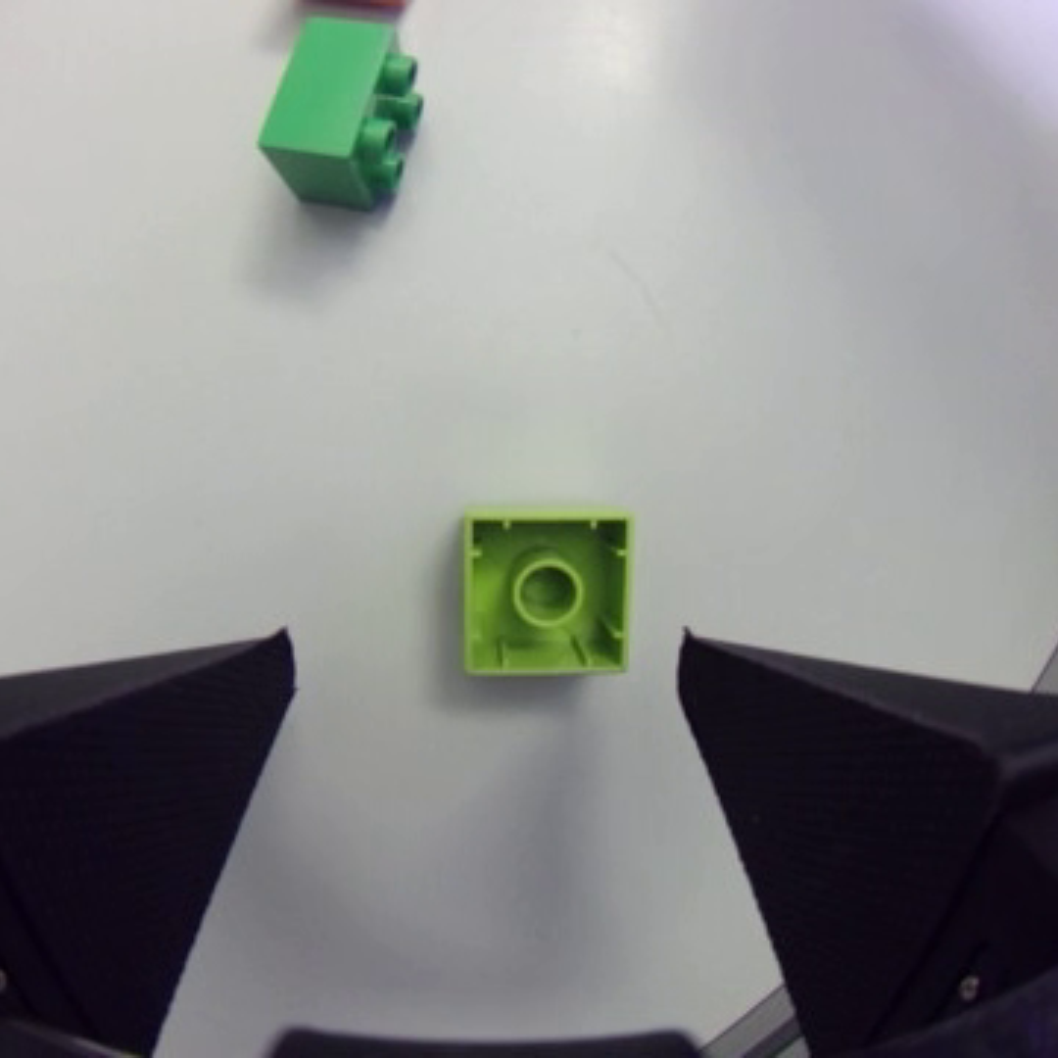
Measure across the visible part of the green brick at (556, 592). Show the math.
Physical span ≈ 3.2 cm
Edges: (465, 592), (627, 592)
Span in pixels = 627 - 465 = 162 px
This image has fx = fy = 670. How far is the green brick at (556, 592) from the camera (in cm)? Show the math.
Depth = focal length · physical span / span in pixels = 670 · 3.2 / 162 = 13.2 cm
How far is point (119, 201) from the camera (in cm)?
14.0
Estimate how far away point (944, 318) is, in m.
0.142
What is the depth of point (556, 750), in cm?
14.8
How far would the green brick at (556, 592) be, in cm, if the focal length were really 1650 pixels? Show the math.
Depth = focal length · physical span / span in pixels = 1650 · 3.2 / 162 = 32.6 cm
